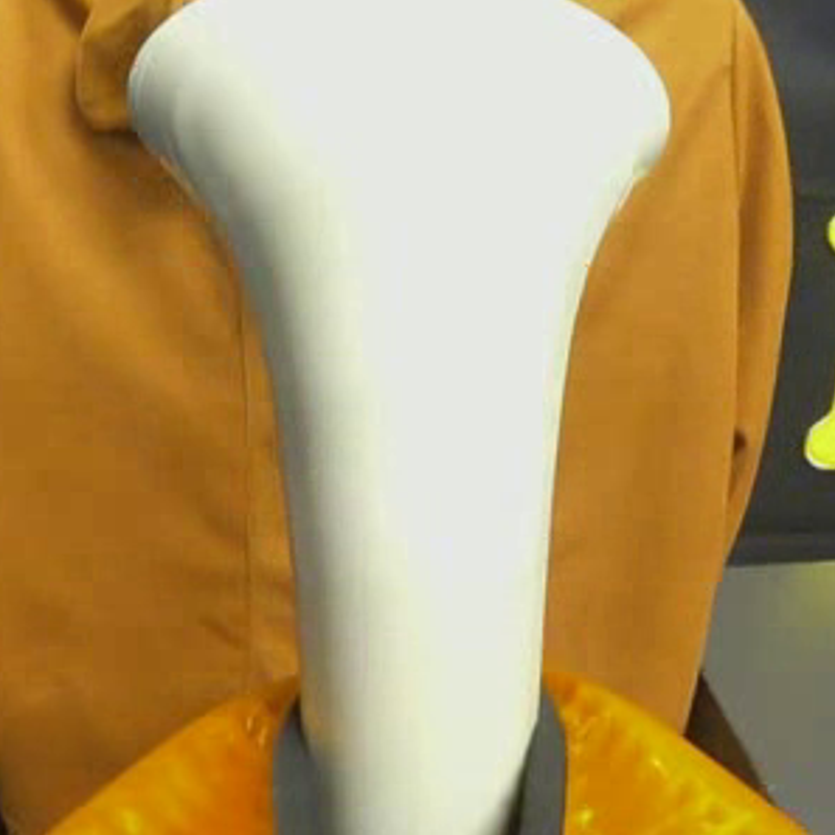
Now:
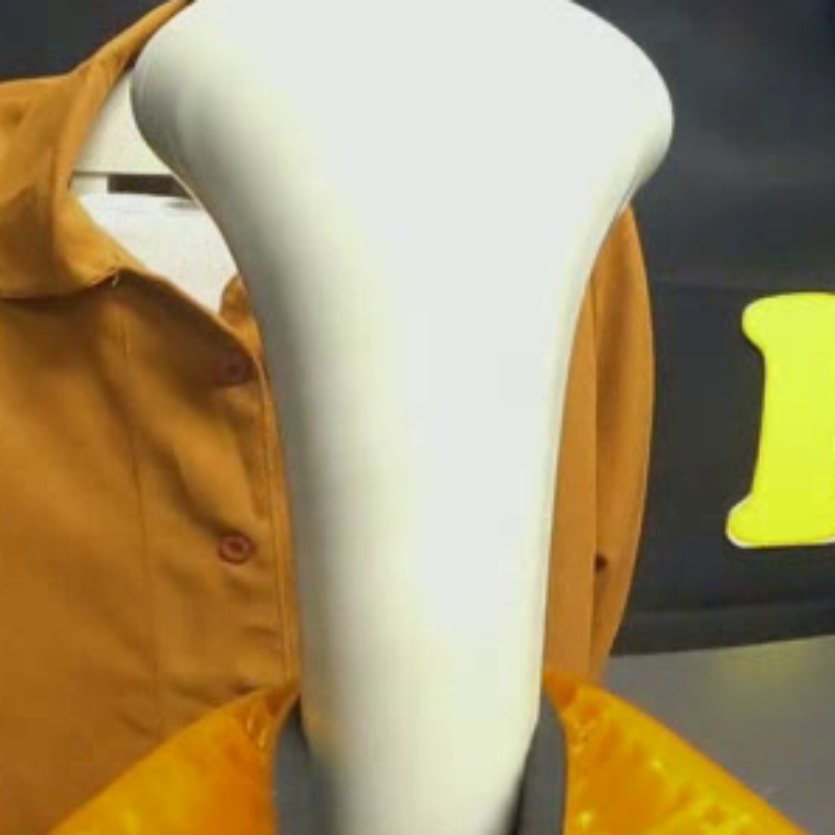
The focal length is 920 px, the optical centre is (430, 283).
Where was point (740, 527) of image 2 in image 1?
[820, 447]
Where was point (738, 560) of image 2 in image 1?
[818, 482]
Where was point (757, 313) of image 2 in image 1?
out of view
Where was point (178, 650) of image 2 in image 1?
[276, 533]
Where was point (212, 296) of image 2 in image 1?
hidden
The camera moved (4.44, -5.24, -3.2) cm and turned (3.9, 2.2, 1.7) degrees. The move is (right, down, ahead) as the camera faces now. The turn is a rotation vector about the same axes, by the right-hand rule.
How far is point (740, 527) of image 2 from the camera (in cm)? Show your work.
In image 1: (820, 447)
Lens distortion: too large to triangulate
Depth by eye ≈ 92.2 cm
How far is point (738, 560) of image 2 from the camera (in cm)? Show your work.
In image 1: (818, 482)
Lens distortion: too large to triangulate
Depth by eye ≈ 92.5 cm
